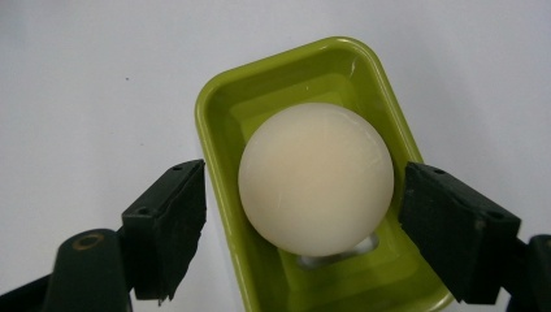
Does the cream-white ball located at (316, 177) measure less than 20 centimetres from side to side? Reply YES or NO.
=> YES
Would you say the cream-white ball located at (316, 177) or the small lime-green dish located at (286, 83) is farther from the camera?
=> The small lime-green dish
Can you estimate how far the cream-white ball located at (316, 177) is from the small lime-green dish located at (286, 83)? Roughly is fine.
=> 2 inches
